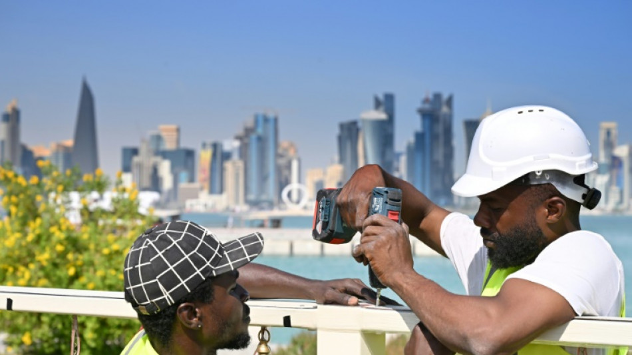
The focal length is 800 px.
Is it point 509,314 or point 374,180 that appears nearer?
point 509,314

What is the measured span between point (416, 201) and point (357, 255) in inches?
30.7

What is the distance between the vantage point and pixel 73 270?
355 inches

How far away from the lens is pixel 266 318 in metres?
2.81

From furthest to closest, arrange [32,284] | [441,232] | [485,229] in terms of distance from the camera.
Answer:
[32,284] > [441,232] > [485,229]

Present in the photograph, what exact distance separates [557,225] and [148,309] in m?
1.29

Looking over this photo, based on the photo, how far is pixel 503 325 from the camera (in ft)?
7.20

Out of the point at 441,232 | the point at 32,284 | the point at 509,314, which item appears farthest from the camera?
the point at 32,284

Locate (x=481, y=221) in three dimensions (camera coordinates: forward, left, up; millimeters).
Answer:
(2604, -543, -144)

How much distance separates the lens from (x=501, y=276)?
263 cm

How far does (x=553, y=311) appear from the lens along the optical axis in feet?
7.28

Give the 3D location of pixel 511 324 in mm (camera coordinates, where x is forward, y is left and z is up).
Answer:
(2193, -539, -406)

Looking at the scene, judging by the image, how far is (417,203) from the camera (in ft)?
10.9

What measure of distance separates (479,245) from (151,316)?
130 cm

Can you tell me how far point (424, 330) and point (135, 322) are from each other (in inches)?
275

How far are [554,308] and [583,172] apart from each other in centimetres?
49

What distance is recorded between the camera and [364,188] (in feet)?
9.25

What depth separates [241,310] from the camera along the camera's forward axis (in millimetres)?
2418

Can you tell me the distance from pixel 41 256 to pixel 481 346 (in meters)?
7.72

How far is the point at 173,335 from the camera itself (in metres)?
2.33

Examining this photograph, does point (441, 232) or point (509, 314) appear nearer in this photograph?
point (509, 314)

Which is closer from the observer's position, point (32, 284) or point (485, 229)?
point (485, 229)

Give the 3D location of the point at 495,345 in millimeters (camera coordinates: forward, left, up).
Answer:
(2193, -496, -462)
